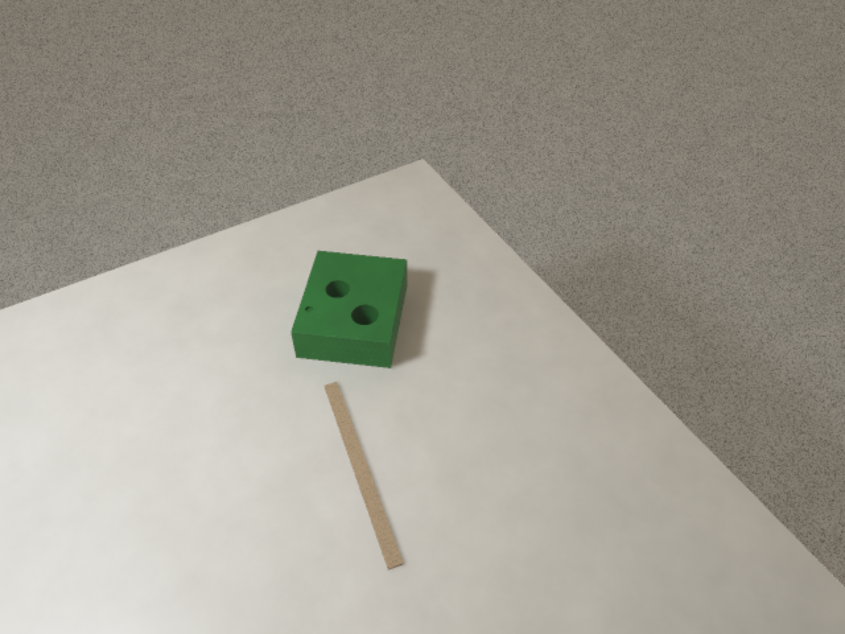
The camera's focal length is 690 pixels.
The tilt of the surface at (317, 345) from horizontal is 90 degrees.
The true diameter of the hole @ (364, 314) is 33 millimetres.
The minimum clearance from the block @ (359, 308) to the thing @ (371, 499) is 30 millimetres.
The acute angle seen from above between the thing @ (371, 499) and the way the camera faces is 22 degrees.
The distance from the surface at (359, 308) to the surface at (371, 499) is 235 millimetres.
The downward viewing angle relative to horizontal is 49 degrees.
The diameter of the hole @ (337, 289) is 30 millimetres.
